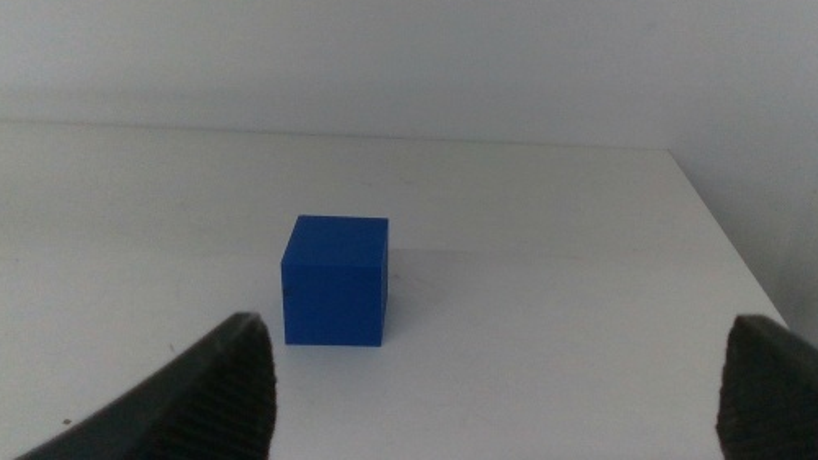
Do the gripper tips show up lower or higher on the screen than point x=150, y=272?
lower
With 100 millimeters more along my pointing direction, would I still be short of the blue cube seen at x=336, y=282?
yes
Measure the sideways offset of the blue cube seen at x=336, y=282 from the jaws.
0.070 meters to the left
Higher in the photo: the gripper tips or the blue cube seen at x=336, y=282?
the blue cube seen at x=336, y=282
